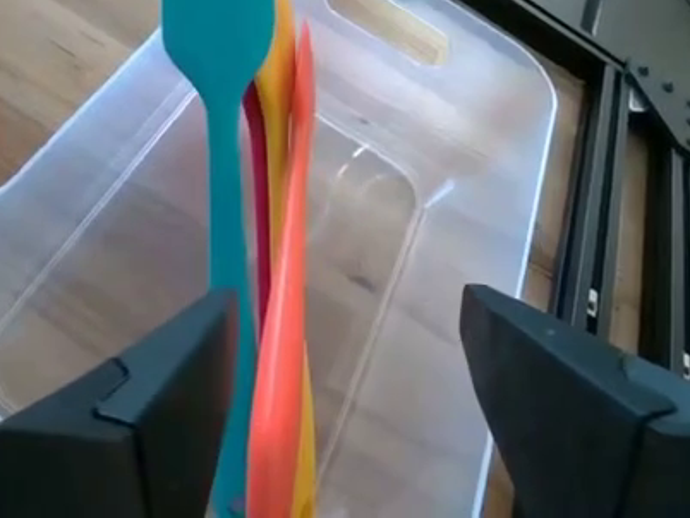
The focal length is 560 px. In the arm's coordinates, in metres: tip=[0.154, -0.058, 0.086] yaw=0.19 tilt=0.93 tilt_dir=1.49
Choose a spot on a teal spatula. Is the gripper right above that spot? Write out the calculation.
Teal spatula: pixel (222, 107)
Spot straight below the gripper: (233, 403)
Gap right in the image: about -0.024 m
Gap up in the image: about 0.079 m
Image right, in the arm's axes = (cos(yaw), sin(yaw)) = (cos(0.19), sin(0.19)) = (0.982, 0.189)
Image up, in the arm's axes = (-sin(yaw), cos(yaw)) = (-0.189, 0.982)
Move = gap right * image right + gap up * image up = -0.024 * (0.982, 0.189) + 0.079 * (-0.189, 0.982) = (-0.038, 0.073) m
New position = tip + move = (0.154, -0.058) + (-0.038, 0.073) = (0.116, 0.015) m
Length of the move = sqrt((-0.038)^2 + 0.073^2) = 0.082 m
Lined up (within 0.02 m)? 0.082 >= 0.02, so no
